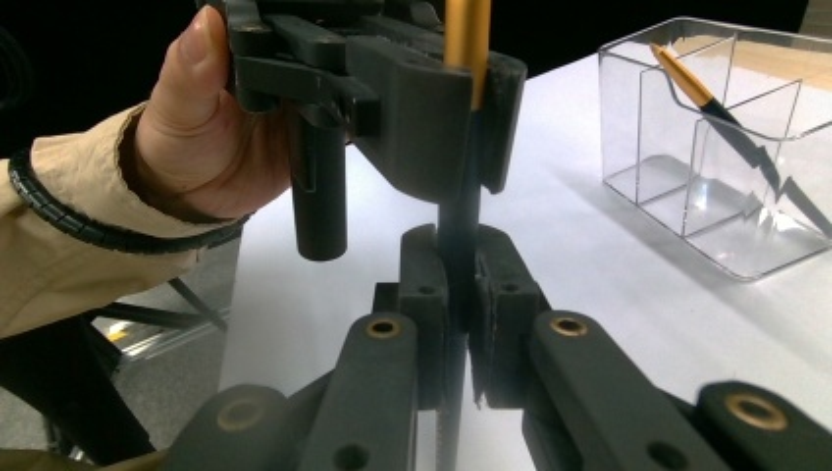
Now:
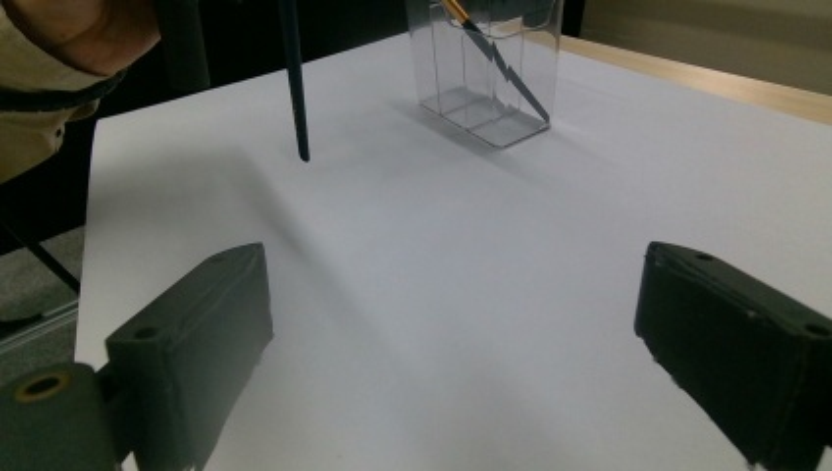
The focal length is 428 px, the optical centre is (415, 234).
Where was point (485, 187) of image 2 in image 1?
[727, 360]
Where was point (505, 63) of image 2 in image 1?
[779, 174]
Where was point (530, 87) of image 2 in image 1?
[815, 197]
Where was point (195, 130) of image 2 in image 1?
hidden
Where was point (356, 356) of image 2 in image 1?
out of view
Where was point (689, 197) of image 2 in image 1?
out of view
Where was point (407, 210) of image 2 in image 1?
hidden
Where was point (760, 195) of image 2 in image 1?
out of view
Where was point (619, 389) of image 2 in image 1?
out of view
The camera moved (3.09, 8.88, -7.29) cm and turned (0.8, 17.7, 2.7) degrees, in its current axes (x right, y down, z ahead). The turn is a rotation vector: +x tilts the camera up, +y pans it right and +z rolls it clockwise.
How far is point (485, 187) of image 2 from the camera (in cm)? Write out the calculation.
Match in image 1: (727, 360)
Lens distortion: small
With the camera's turn undone = (727, 360) rotated by (-0.8, -17.7, -2.7) degrees = (563, 337)
Disparity in y = 337 − 187 = 150 px
Pixels from centre = 337 − 234 = 103 px
Depth = (focal length × move down − pixels from centre × move ahead) ÷ disparity = (428 × 8.88 − 103 × (-7.29)) ÷ 150 = (3800.64 − (-750.87)) ÷ 150 = 4551.51 ÷ 150 = 30.3 cm
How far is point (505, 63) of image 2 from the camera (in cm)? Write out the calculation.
Match in image 1: (779, 174)
Lens distortion: small
With the camera's turn undone = (779, 174) rotated by (-0.8, -17.7, -2.7) degrees = (591, 179)
Disparity in y = 179 − 63 = 116 px
Pixels from centre = 179 − 234 = -55 px
Depth = (focal length × move down − pixels from centre × move ahead) ÷ disparity = (428 × 8.88 − (-55) × (-7.29)) ÷ 116 = (3800.64 − 400.95) ÷ 116 = 3399.69 ÷ 116 = 29.3 cm
